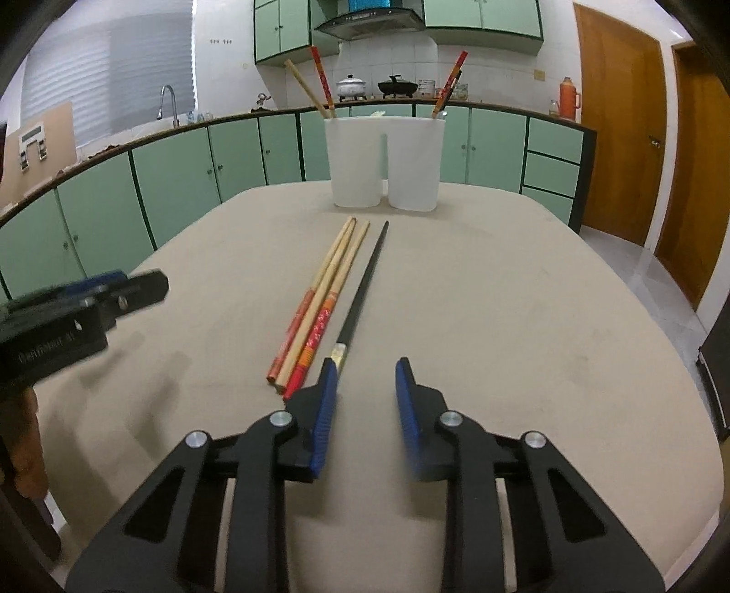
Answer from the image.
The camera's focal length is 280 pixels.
Between point column 590, row 400 and point column 411, row 217, the object deeper in the scene is point column 411, row 217.
The distance from the camera to point column 232, row 336 comes out to 16.8cm.
Point column 210, row 236 and point column 232, row 336 sit about 21.9cm from each other.
Point column 143, row 300 has a depth from the camera of 11.2cm.
From where the picture was taken, point column 325, row 491 is about 9.3cm away.
The z-distance from the camera to point column 500, row 95 is 153.5cm.
